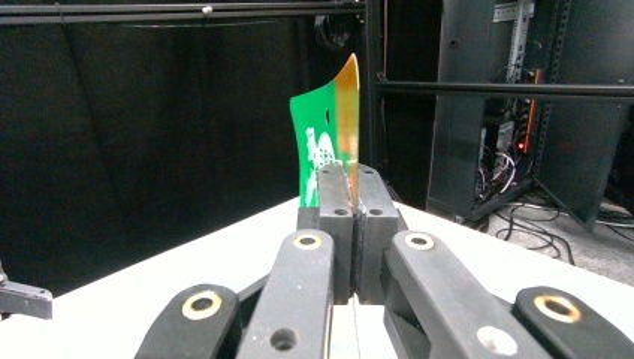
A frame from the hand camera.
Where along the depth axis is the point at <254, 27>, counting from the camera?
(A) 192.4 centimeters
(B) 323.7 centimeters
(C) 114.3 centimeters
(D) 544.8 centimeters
C
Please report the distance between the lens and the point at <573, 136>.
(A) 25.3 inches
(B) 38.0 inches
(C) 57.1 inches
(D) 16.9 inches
C
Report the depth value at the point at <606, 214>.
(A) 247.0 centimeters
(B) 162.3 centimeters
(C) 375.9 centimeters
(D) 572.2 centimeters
B
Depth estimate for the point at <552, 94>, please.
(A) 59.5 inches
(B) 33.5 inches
B
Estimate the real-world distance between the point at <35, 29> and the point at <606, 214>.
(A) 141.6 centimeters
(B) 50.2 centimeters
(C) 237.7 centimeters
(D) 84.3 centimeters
C
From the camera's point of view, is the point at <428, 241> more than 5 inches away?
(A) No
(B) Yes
A
